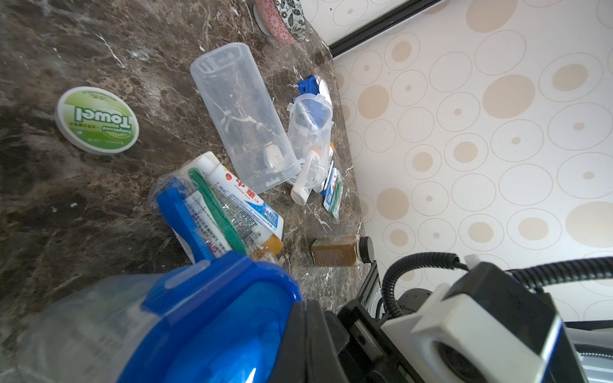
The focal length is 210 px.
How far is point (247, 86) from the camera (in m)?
0.23
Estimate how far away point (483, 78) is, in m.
0.60
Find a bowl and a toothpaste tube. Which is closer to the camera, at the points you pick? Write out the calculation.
Bowl: at (279, 16), depth ≈ 33.2 cm
Toothpaste tube: at (222, 180), depth ≈ 19.0 cm
Depths: 19.0 < 33.2
Answer: toothpaste tube
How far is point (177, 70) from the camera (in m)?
0.23
